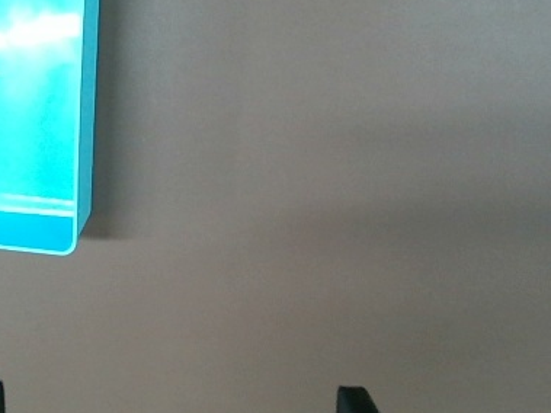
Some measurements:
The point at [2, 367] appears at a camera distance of 65.7cm.
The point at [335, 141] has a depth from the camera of 62.4cm.
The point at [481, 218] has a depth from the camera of 66.0cm.
